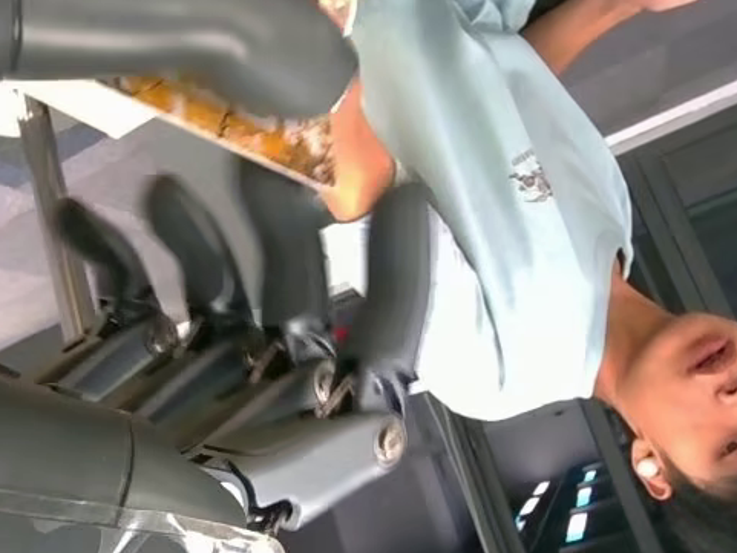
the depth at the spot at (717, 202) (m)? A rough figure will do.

It's 3.47 m away.

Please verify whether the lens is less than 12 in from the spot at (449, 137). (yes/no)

no

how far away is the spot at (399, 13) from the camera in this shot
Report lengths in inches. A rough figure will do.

I'd estimate 24 in.

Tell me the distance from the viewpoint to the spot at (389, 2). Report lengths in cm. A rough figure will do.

The camera is 61 cm from the spot at (389, 2).

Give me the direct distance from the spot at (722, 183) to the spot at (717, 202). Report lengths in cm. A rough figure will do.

~10 cm

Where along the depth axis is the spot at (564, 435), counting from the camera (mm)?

3412 mm.

